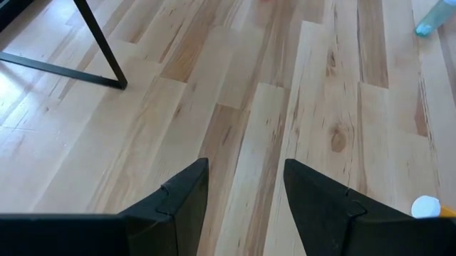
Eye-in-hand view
**Question:** Would turning the camera right swing it away from or toward the pale teal bottle at (442, 11)?
[a] away from
[b] toward
**Answer:** [b]

**Question:** If the picture loses rows of pixels from its top, does the pale teal bottle at (442, 11) outlast the white cap at (426, 203)?
[a] yes
[b] no
**Answer:** [b]

